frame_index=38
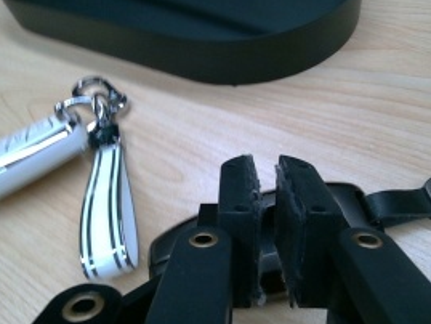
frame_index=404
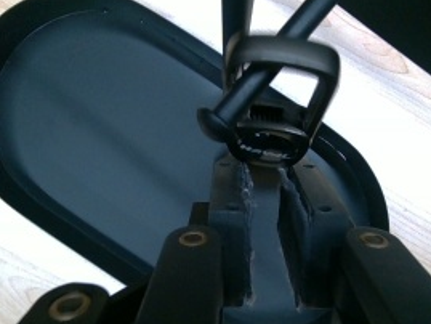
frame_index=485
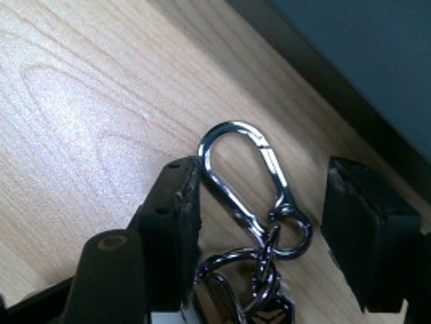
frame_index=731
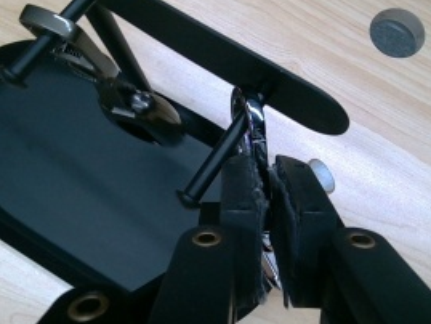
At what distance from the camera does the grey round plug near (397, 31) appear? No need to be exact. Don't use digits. thirty-one centimetres
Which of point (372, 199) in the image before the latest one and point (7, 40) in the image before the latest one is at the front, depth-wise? point (372, 199) in the image before the latest one
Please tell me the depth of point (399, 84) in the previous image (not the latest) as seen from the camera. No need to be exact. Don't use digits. ten centimetres
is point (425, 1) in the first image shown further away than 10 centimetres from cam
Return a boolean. true
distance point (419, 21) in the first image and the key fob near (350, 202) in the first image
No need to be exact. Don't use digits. fifteen centimetres
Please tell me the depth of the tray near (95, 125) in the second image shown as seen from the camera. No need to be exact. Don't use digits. twenty-five centimetres
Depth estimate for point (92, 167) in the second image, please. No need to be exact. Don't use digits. twenty-five centimetres
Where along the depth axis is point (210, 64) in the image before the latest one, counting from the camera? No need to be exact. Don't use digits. eleven centimetres
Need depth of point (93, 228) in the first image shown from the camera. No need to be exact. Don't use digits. fourteen centimetres
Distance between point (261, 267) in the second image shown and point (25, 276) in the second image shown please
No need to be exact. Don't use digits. seventeen centimetres
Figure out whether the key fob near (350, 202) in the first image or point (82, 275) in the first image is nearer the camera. the key fob near (350, 202) in the first image
